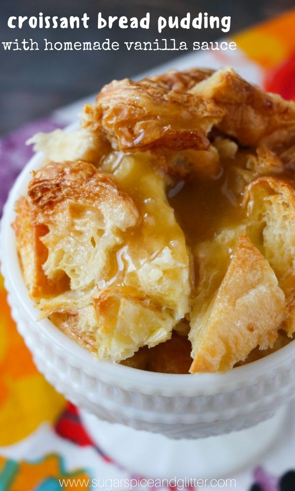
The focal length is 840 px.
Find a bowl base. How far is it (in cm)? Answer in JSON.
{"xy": [183, 450], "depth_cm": 29.0}
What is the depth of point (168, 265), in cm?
22.7
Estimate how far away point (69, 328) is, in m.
0.241
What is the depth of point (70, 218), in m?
0.238
